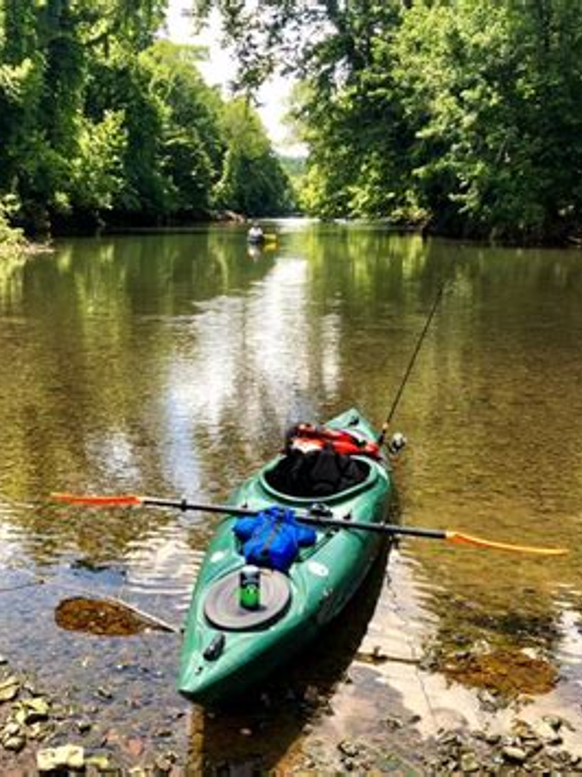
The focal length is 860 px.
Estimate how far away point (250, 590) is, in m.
5.13
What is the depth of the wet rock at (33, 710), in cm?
500.8
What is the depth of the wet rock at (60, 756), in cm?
454.7
